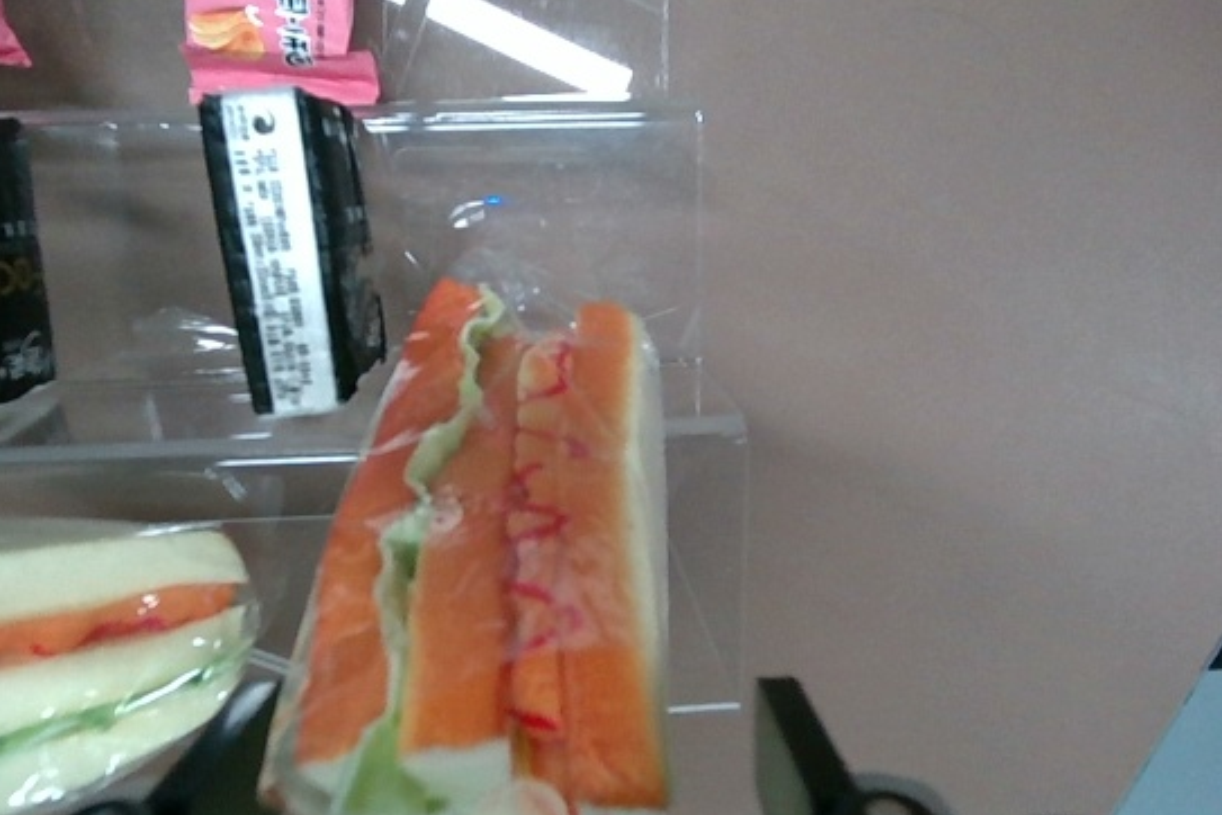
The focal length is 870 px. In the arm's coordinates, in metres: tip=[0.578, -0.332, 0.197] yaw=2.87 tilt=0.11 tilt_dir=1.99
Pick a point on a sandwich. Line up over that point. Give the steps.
Sandwich: at (37, 654)
Spot straight below the gripper: (529, 693)
Gap right in the image ≈ -0.095 m
Gap up in the image ≈ 0.002 m
Image right, in the arm's axes = (cos(yaw), sin(yaw)) = (cos(2.87), sin(2.87)) = (-0.963, 0.268)
Image up, in the arm's axes = (-sin(yaw), cos(yaw)) = (-0.268, -0.963)
Move = gap right * image right + gap up * image up = -0.095 * (-0.963, 0.268) + 0.002 * (-0.268, -0.963) = (0.091, -0.027) m
Goal = tip + move = (0.578, -0.332) + (0.091, -0.027) = (0.669, -0.359) m
Distance to move = sqrt(0.091^2 + (-0.027)^2) = 0.095 m
Lined up already (within 0.02 m)? 0.095 >= 0.02, so no
